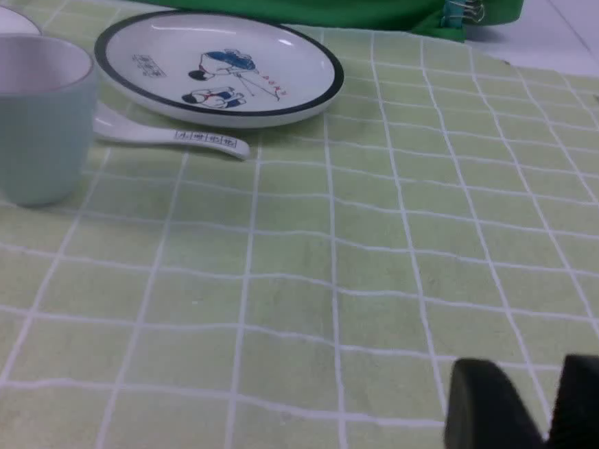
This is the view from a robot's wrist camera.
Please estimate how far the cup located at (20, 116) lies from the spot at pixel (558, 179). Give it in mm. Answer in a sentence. They're about 349 millimetres apart.
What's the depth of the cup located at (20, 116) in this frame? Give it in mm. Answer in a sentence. I'd say 293 millimetres.
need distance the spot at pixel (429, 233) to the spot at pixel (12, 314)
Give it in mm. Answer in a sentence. I get 230 millimetres.
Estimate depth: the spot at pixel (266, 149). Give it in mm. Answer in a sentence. It's roughly 421 millimetres from the lens.
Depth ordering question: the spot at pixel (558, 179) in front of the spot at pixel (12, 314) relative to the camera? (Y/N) N.
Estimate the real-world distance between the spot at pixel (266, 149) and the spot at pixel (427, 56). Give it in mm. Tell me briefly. 243 millimetres or so.
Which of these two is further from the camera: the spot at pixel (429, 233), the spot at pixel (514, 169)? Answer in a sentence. The spot at pixel (514, 169) is farther.
